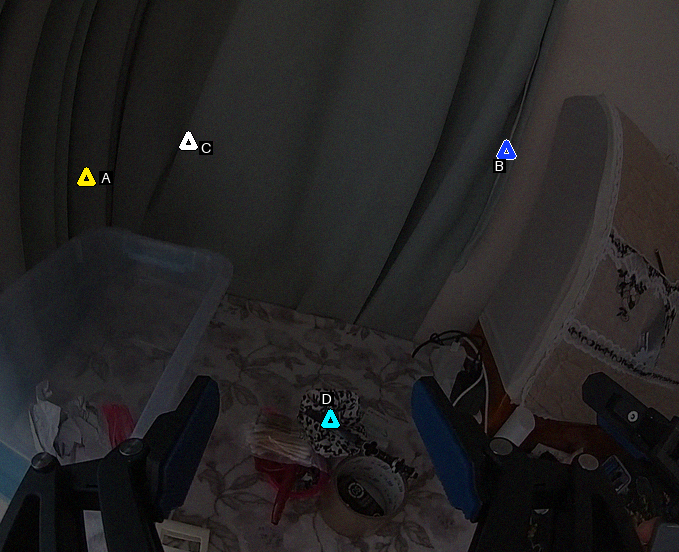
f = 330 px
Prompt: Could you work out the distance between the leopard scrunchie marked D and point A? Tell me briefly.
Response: My estimate is 523mm.

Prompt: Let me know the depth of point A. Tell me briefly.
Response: Maybe 408mm.

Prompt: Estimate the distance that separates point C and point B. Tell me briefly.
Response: My estimate is 503mm.

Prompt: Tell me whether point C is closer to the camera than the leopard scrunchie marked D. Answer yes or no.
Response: No

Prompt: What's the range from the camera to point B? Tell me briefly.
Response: Point B sits about 434mm away.

